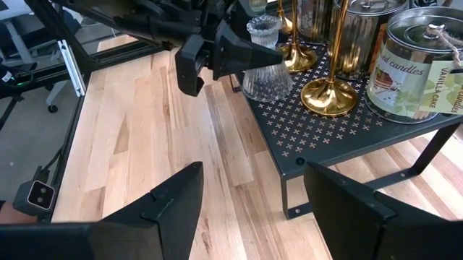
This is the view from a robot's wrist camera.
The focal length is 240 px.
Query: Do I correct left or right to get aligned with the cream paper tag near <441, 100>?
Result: Right, I think.
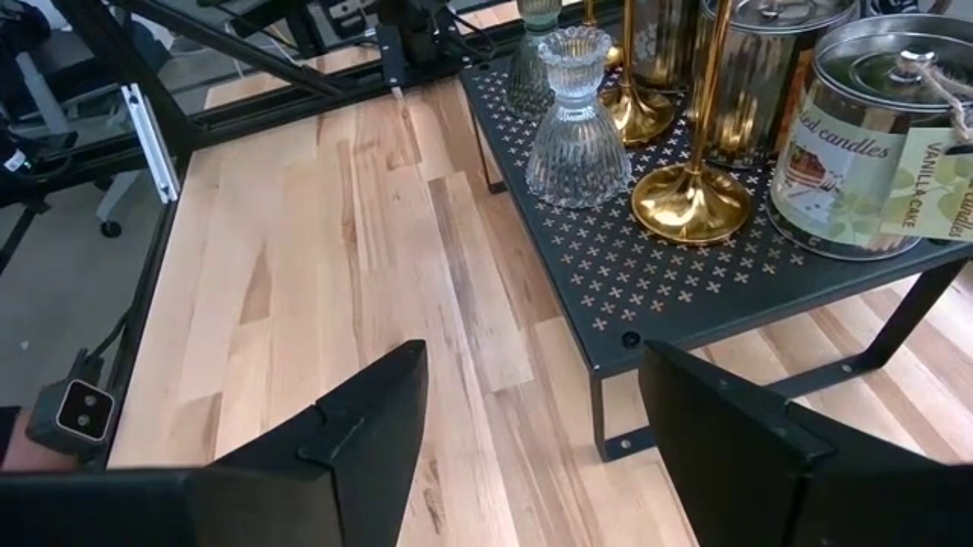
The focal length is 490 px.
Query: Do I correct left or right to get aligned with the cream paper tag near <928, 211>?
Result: Right, I think.
